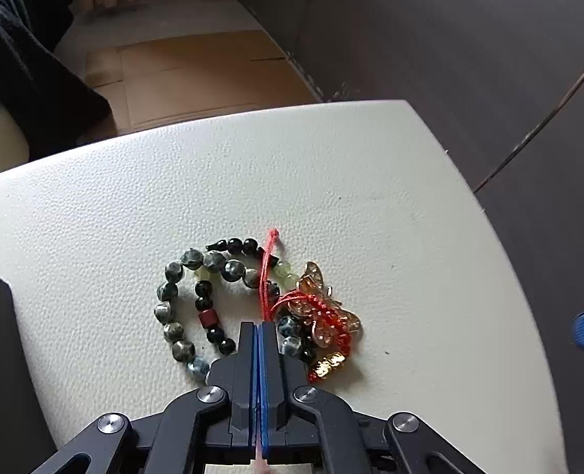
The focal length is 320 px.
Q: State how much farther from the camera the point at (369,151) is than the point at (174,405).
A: ~13 cm
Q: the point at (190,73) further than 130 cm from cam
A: No
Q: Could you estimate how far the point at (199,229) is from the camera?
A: ~15 cm
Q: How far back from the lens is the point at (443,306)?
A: ~17 cm
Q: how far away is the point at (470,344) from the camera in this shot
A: ~16 cm
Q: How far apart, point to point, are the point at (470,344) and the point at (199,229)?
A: ~16 cm
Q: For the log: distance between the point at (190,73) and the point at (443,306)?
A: ~94 cm
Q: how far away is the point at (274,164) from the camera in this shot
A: ~18 cm
